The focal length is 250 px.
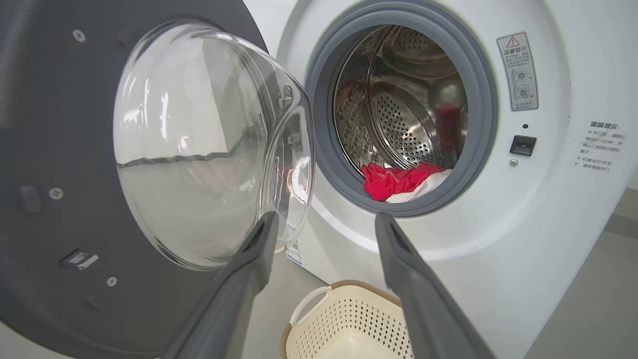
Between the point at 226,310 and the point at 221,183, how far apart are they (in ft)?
0.710

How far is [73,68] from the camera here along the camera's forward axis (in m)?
0.155

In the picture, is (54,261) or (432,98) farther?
(432,98)

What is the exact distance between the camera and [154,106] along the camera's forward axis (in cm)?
20.7

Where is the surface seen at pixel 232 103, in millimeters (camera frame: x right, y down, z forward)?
(-94, -104, 266)

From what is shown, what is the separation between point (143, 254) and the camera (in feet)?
0.704

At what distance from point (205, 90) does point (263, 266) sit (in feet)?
0.735

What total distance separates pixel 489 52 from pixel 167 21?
0.341 metres

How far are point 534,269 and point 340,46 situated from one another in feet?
1.462

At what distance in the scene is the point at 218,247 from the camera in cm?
28.0

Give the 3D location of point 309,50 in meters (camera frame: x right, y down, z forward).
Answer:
(-0.016, -0.273, 0.445)

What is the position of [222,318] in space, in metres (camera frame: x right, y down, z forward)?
(-0.026, 0.032, 0.065)

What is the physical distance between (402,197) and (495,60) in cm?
24.3

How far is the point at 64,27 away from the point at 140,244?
16.5 centimetres

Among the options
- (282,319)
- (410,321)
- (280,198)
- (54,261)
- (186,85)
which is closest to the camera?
(410,321)

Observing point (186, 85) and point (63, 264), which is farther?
point (186, 85)

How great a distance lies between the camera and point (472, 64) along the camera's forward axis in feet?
0.945

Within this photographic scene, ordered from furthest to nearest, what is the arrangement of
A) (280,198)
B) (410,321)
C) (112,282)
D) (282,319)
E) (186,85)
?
(282,319) → (280,198) → (186,85) → (112,282) → (410,321)

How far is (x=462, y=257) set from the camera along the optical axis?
1.238 feet

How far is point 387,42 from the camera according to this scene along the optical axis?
0.702 metres

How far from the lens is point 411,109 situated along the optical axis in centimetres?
74.1

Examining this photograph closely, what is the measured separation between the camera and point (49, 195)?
14.9 cm

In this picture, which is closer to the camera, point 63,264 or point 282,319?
point 63,264
